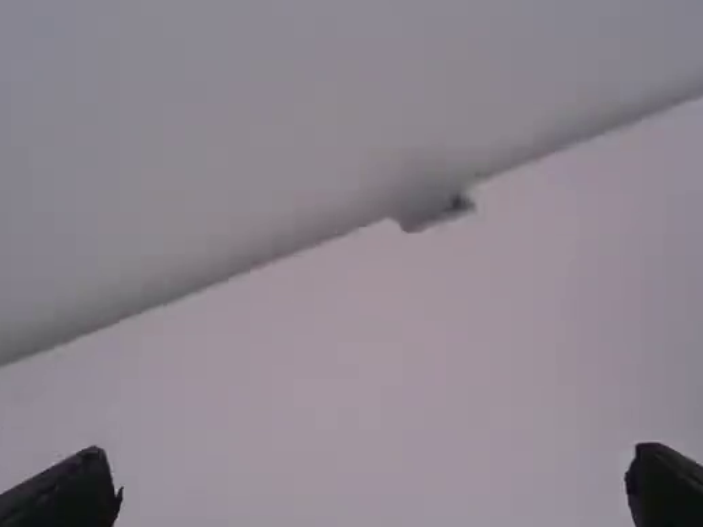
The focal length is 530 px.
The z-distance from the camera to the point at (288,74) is 38.8 cm.
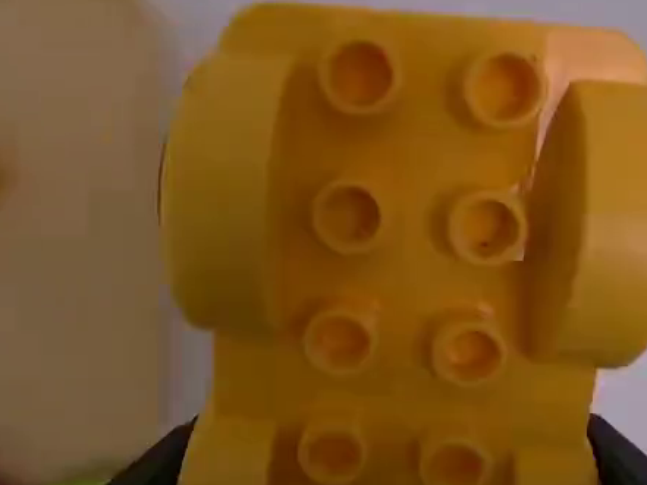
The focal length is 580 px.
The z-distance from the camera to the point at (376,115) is 6.7 cm.
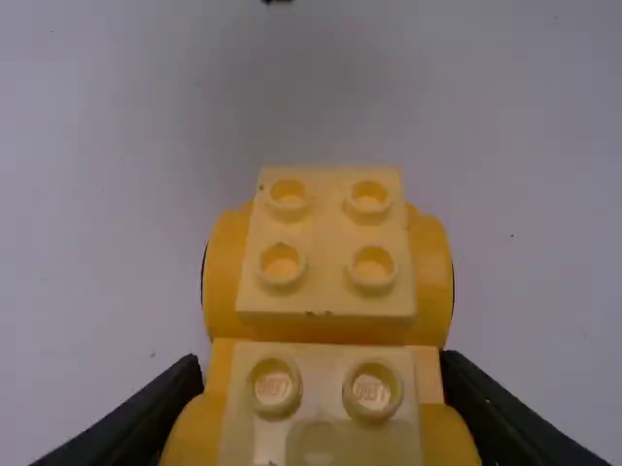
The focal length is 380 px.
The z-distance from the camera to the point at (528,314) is 11.1 cm.
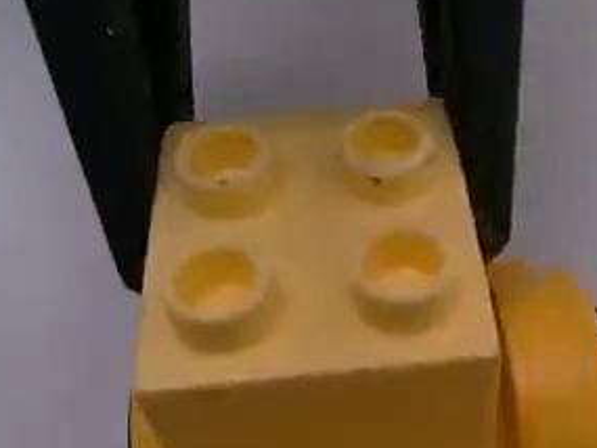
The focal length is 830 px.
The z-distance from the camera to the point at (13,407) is 14.0 cm.
